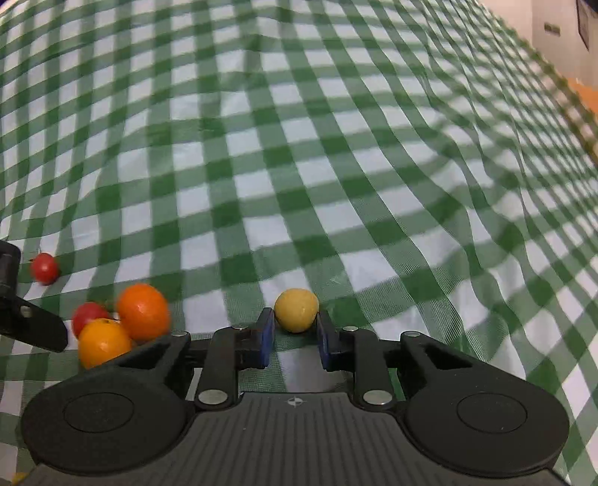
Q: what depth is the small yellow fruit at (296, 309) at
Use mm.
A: 140 mm
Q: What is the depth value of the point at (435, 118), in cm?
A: 30.0 cm
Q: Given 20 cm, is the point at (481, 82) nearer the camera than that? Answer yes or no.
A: no
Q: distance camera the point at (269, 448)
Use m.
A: 0.042 m
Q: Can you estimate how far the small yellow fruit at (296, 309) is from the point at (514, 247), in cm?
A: 19.9 cm
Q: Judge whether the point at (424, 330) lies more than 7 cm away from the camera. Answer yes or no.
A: yes
